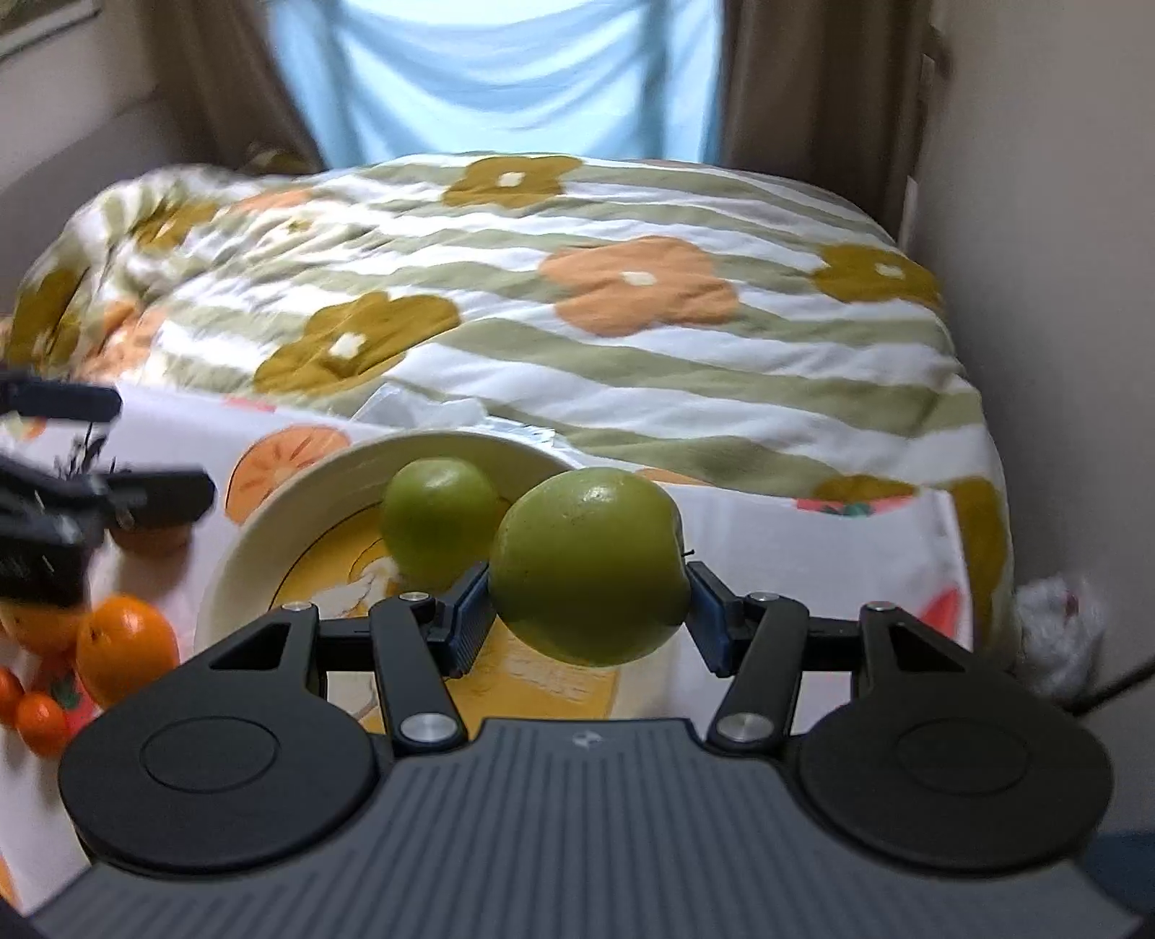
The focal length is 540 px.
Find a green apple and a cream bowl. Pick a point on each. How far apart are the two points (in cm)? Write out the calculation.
Green apple: pixel (589, 564), depth ≈ 11.2 cm
Cream bowl: pixel (239, 557), depth ≈ 20.9 cm
Gap in the image plane ≈ 16.4 cm
Depth gap = 20.9 - 11.2 = 9.7 cm
Total distance = √(gap in the image plane² + depth gap²) = √(16.4² + 9.7²) = 19.1 cm
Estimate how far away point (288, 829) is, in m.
0.04
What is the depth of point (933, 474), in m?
0.47
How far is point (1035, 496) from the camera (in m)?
0.60
